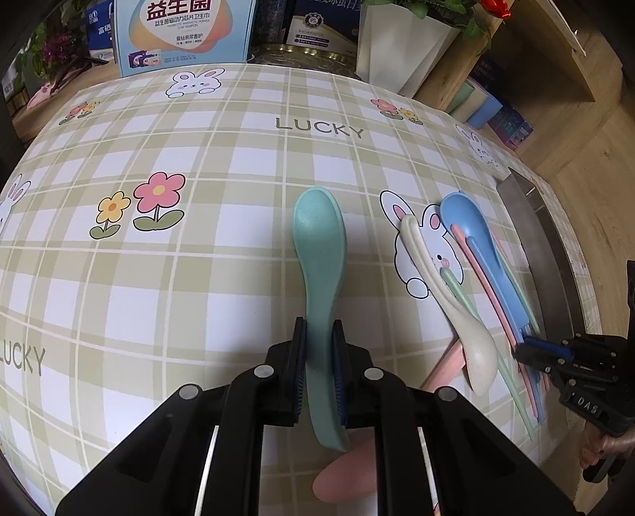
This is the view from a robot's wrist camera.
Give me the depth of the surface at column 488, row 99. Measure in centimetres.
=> Maybe 36.0 centimetres.
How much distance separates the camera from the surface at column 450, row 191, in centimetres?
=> The depth is 22.5 centimetres.
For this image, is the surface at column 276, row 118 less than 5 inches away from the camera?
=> Nope
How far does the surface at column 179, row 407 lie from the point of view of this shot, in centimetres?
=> Somewhere near 5.7 centimetres.
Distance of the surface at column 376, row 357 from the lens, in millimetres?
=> About 133 millimetres.
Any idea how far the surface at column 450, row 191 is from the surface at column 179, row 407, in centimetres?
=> The distance is about 27.8 centimetres.
